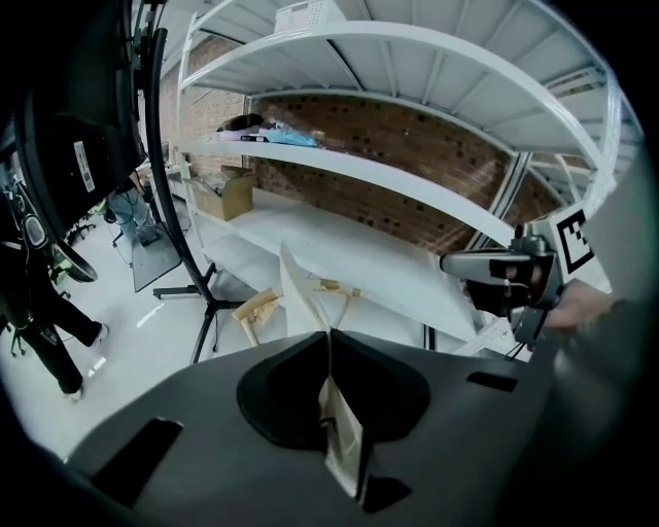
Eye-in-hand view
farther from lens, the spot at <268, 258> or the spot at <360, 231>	The spot at <268, 258>
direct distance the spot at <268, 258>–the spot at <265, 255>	47 mm
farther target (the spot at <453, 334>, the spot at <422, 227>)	The spot at <422, 227>
